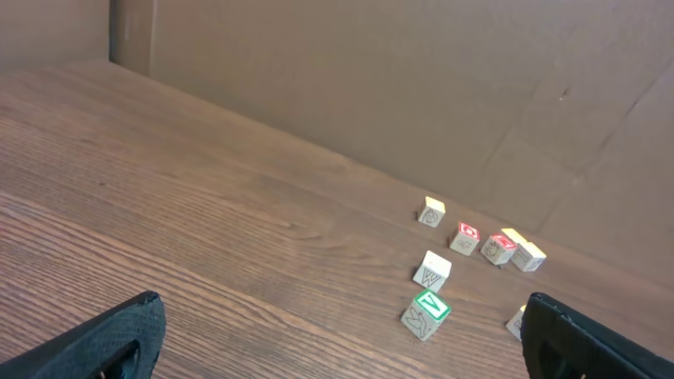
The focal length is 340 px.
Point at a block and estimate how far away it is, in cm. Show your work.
Pixel: (427, 312)
Edge pixels: (410, 331), (439, 298)
Span in the image = √((439 − 410)² + (331 − 298)²) = 44 px
Physical span ≈ 4.1 cm
Distance = focal length × physical span / span in the image = 340 × 4.1 / 44 = 31.7 cm
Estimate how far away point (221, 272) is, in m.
0.310
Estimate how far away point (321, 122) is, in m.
0.623
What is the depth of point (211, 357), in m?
0.243
